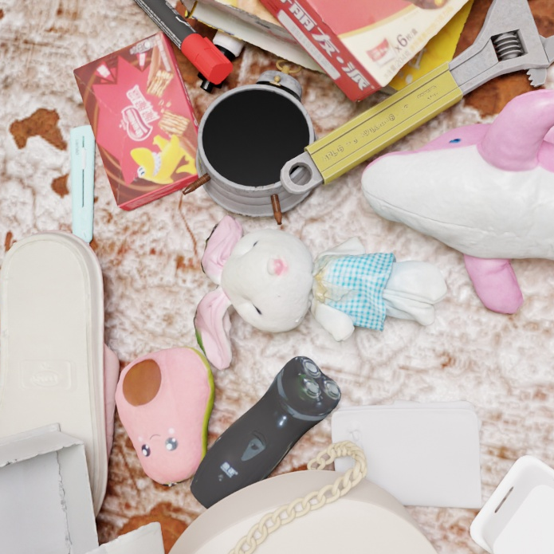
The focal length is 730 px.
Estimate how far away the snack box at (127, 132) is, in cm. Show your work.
Edge pixels: (118, 49), (169, 194)
Physical size parallel to the image plane ≈ 13.3 cm
Size in pixels = √((169 − 118)² + (194 − 49)²) = 154 px
Distance = focal length × physical size ÷ size in pixels = 730 × 13.3 ÷ 154 = 63.0 cm
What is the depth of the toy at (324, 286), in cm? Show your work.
Edge pixels: (202, 255), (442, 299)
Physical size parallel to the image plane ≈ 18.5 cm
Size in pixels = √((442 − 202)² + (299 − 255)²) = 244 px
Distance = focal length × physical size ÷ size in pixels = 730 × 18.5 ÷ 244 = 55.3 cm
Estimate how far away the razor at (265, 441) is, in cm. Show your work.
Edge pixels: (324, 373), (198, 502)
Physical size parallel to the image plane ≈ 14.1 cm
Size in pixels = √((324 − 198)² + (502 − 373)²) = 180 px
Distance = focal length × physical size ÷ size in pixels = 730 × 14.1 ÷ 180 = 57.2 cm
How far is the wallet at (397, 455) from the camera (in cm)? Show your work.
Edge pixels: (331, 441), (479, 441)
Physical size parallel to the image plane ≈ 11.6 cm
Size in pixels = 479 − 331 = 148 px
Distance = focal length × physical size ÷ size in pixels = 730 × 11.6 ÷ 148 = 57.2 cm
